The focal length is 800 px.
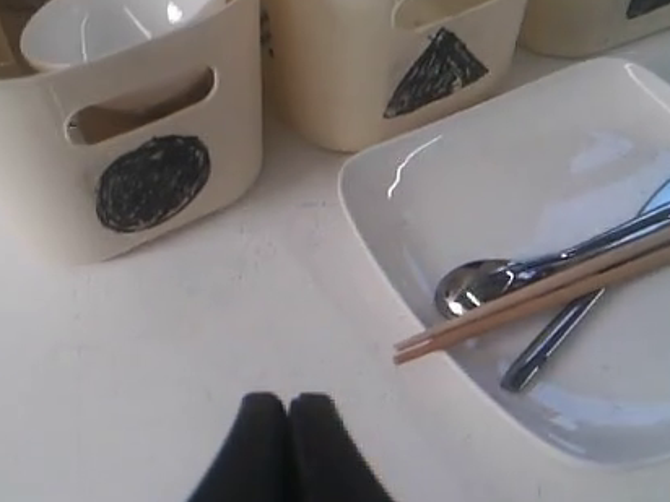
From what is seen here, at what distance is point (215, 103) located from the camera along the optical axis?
403 millimetres

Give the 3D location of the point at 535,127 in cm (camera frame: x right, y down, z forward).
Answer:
(12.6, -7.8, 51.5)

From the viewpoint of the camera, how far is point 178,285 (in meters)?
0.44

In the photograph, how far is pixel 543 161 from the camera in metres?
0.50

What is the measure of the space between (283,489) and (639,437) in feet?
1.07

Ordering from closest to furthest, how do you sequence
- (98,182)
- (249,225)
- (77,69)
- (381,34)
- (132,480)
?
1. (77,69)
2. (132,480)
3. (98,182)
4. (381,34)
5. (249,225)

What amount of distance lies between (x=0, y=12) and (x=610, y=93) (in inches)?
15.24

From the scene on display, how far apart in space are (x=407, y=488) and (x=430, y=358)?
71 millimetres

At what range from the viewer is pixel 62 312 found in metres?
0.43

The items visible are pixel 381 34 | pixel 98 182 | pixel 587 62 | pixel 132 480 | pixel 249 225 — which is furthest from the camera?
pixel 587 62

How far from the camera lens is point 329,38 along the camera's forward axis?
43.0 cm

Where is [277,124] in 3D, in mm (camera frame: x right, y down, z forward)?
(-39, -85, 533)

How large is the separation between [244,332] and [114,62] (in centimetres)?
15.4

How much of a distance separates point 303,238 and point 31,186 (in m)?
0.15

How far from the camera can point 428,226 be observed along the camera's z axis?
0.46 meters

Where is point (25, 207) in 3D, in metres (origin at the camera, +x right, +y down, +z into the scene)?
(-0.160, -0.023, 0.404)

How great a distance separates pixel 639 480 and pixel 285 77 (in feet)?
0.94

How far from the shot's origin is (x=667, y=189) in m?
0.48

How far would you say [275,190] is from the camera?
1.614 ft

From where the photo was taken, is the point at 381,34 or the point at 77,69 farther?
the point at 381,34

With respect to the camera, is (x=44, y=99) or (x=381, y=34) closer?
(x=44, y=99)

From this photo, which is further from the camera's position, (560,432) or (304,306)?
(304,306)

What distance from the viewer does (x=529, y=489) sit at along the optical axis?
0.36 metres
